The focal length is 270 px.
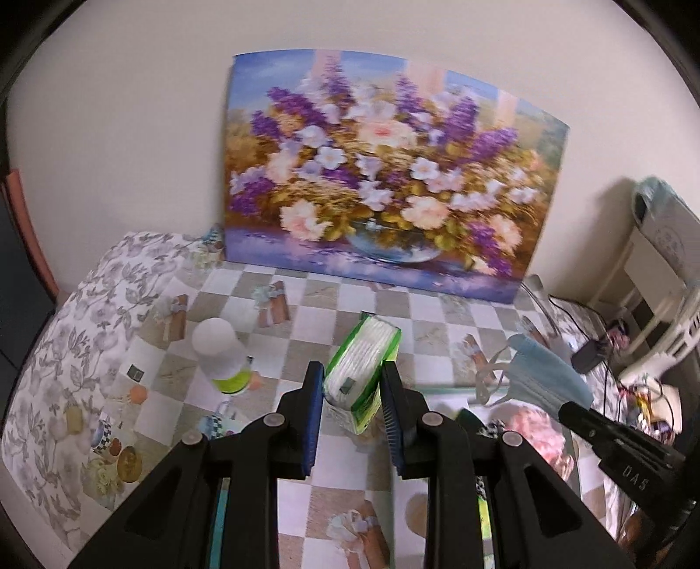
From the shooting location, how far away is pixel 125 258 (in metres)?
0.467

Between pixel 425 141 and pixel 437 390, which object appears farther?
pixel 425 141

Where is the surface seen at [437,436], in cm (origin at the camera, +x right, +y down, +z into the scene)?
(2.6, 3.9, 6.8)

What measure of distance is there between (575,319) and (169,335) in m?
0.870

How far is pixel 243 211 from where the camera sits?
0.437 m

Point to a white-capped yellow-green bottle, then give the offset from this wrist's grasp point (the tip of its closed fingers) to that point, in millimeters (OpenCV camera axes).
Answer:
(223, 355), offset (-126, 20, 117)

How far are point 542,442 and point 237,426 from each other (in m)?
0.408

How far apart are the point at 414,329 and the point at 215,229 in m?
0.459

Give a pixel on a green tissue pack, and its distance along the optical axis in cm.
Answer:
(363,363), 12.0 cm

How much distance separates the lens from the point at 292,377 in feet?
1.147

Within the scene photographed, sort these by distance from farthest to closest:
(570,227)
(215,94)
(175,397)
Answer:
(570,227) > (215,94) > (175,397)

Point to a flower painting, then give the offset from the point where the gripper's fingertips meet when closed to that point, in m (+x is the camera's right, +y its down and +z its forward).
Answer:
(385, 175), offset (0.059, -0.233, 0.260)

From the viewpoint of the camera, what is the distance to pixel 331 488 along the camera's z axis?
0.832 ft

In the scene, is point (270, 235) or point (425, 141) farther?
point (270, 235)

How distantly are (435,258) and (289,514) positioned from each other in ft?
1.483

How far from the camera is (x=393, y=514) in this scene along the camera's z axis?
0.221 m

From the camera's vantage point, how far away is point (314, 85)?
0.314 m

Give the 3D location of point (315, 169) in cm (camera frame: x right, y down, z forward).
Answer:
(-5.3, -21.1, 39.3)

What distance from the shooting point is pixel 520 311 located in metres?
0.490

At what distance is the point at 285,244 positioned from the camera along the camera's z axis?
467 millimetres
